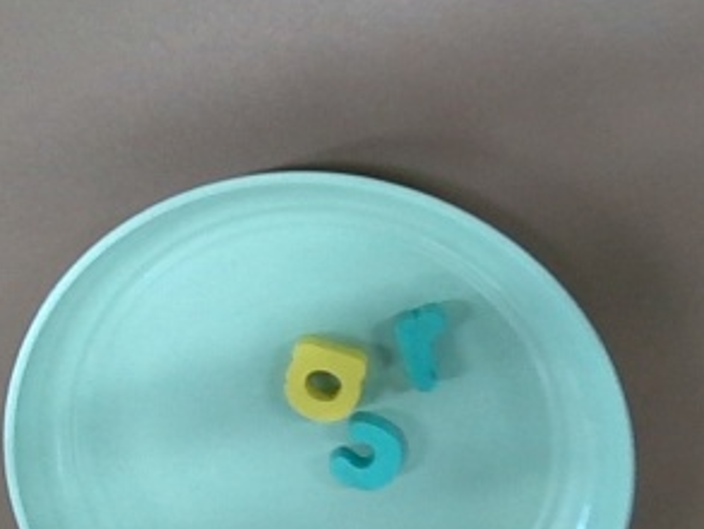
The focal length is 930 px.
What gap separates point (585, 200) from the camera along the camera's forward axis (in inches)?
11.22

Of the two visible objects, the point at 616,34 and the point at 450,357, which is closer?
the point at 616,34

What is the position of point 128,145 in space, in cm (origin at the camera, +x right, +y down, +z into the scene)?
(-6.9, -3.7, 29.0)

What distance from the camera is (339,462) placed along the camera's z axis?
0.300m

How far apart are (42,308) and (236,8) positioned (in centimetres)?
10.6

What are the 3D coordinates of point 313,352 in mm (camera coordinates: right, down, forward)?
(-12, 27, 289)

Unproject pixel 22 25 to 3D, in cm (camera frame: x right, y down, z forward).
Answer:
(-9.9, -7.2, 28.3)

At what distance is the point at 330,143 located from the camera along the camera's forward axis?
0.937 feet

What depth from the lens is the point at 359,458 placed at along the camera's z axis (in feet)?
0.997

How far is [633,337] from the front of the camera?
296mm

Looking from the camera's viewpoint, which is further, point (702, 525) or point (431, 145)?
point (702, 525)

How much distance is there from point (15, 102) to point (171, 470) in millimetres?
128

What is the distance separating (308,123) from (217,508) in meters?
0.132

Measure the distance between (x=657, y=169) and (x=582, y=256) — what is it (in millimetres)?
34

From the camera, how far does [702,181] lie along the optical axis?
11.06 inches

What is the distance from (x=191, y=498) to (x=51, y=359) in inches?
2.63

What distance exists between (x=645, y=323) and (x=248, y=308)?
125 millimetres

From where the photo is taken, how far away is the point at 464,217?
26.2 centimetres

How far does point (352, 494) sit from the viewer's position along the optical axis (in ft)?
1.010

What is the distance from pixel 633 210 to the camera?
11.21 inches

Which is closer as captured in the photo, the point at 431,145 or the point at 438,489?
the point at 431,145
